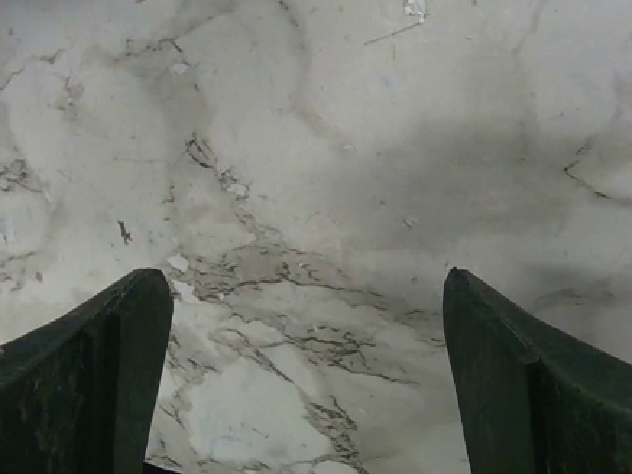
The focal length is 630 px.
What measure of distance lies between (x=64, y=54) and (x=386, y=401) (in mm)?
168

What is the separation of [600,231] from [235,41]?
0.12m

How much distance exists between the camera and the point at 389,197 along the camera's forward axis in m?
0.18

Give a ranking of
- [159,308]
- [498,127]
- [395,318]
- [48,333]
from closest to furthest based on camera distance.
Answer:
[48,333] < [159,308] < [498,127] < [395,318]

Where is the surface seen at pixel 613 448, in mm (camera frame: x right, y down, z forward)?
(29, 21, 61)

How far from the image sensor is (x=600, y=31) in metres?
0.15

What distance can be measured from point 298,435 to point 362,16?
0.14 m

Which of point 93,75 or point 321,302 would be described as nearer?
point 321,302

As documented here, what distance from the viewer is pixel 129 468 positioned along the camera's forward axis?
0.404ft

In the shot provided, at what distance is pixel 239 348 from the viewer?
0.719 ft

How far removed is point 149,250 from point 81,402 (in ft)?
0.44

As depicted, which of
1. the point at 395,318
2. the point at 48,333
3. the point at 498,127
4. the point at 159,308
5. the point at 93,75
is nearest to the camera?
the point at 48,333

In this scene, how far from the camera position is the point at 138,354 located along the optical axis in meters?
0.13

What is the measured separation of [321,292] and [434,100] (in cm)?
6.9

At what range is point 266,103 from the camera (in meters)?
0.20

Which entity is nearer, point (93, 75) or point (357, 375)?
point (357, 375)

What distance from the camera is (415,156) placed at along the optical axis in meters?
0.18

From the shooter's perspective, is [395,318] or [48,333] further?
[395,318]

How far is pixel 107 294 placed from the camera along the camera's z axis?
12.7 centimetres

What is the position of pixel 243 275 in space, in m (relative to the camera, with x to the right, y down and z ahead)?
(-0.024, 0.013, 0.212)

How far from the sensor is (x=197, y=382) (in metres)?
0.23

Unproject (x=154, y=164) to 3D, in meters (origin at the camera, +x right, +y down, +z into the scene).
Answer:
(-0.057, -0.026, 0.220)

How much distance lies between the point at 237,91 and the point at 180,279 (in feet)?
0.23
